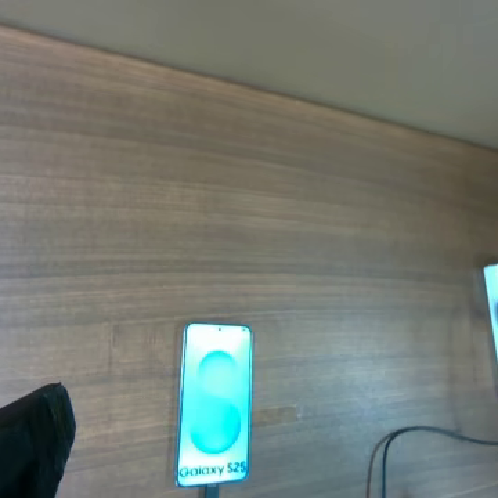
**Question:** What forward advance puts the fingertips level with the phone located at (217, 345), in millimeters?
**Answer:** 285 millimeters.

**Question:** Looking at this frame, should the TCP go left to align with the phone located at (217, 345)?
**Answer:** Yes.

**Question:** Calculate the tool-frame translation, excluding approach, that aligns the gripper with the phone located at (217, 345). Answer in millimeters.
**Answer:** Left: 78 millimeters, then down: 207 millimeters.

